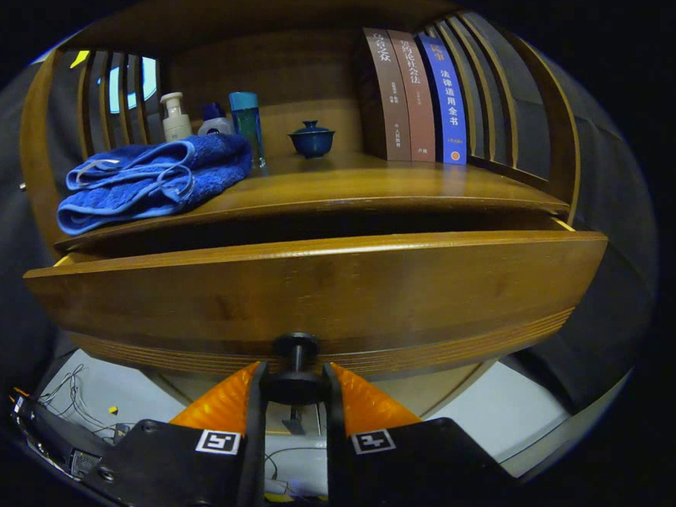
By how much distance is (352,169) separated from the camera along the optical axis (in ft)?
0.831

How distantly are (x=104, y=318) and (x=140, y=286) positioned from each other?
64 millimetres

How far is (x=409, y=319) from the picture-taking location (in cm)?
12.5

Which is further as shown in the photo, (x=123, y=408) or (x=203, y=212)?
(x=123, y=408)

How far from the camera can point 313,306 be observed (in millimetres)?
115

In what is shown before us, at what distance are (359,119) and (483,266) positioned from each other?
16.91 inches

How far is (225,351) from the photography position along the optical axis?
0.128 m

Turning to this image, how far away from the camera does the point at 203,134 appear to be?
309mm

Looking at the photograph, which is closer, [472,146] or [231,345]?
[231,345]

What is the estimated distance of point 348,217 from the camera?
6.05 inches

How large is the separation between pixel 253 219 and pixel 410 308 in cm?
10.9

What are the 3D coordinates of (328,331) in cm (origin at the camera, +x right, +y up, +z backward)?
(-0.4, -4.6, -12.5)

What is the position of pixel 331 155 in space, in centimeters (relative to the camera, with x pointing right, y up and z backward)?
(-0.5, 18.4, -38.4)

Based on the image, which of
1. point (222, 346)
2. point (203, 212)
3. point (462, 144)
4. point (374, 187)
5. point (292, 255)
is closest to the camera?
point (292, 255)

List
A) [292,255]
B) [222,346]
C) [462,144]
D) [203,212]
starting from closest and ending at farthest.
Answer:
[292,255] → [222,346] → [203,212] → [462,144]

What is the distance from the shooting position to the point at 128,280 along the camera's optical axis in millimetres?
98

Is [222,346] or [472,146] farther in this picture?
[472,146]

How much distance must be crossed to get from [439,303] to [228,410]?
0.115 meters

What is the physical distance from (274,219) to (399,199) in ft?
0.258

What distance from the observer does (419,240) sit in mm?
108

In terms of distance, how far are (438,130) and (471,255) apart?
0.286 metres

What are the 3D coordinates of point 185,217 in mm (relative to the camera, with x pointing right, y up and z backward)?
(-98, 29, -142)

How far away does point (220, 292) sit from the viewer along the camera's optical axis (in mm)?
106
